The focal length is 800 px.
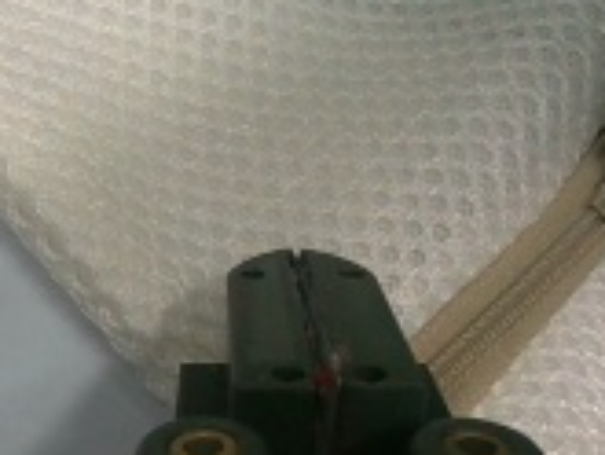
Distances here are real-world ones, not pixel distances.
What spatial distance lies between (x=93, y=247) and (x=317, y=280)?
36 millimetres

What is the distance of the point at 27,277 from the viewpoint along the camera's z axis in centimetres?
11.0

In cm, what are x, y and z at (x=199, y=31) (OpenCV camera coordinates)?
(-1.7, -3.1, 13.1)

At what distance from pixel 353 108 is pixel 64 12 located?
48 mm

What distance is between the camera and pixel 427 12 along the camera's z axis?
0.14 metres

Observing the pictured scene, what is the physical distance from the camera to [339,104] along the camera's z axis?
5.17 inches

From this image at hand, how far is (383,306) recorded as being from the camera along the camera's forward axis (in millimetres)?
88

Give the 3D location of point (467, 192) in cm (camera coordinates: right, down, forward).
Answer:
(2.5, -0.5, 12.5)

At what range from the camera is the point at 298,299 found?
3.51 inches

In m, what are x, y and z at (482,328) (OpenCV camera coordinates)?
(0.025, 0.015, 0.116)

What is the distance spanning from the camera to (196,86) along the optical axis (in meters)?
0.13

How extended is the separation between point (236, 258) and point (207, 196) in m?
0.01

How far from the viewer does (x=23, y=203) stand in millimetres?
110

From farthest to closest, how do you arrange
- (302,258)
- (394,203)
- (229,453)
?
(394,203), (302,258), (229,453)

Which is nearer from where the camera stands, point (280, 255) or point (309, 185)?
point (280, 255)

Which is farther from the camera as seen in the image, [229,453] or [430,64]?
[430,64]

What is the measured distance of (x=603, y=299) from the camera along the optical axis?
0.415 ft

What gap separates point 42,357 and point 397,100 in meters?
0.07

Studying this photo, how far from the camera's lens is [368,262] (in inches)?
4.71

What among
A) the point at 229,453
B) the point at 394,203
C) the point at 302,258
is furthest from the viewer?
the point at 394,203

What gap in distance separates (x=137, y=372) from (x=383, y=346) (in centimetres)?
4.2

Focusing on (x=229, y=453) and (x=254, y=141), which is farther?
(x=254, y=141)
